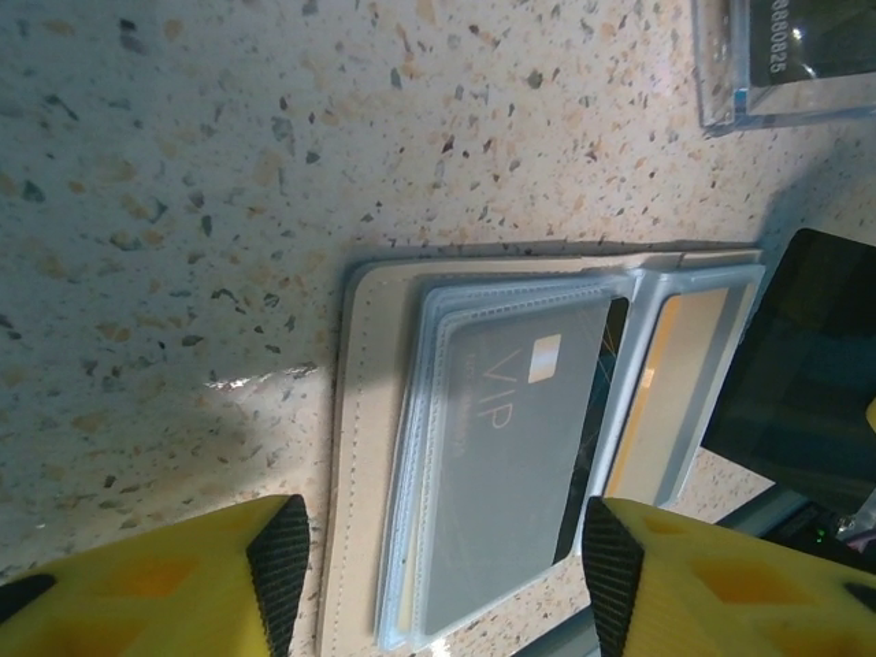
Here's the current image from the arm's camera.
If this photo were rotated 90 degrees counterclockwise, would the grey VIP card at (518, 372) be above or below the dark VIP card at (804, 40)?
below

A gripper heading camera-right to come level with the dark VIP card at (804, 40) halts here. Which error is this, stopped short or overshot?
stopped short

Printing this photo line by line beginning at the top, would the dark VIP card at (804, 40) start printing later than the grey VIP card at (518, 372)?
no

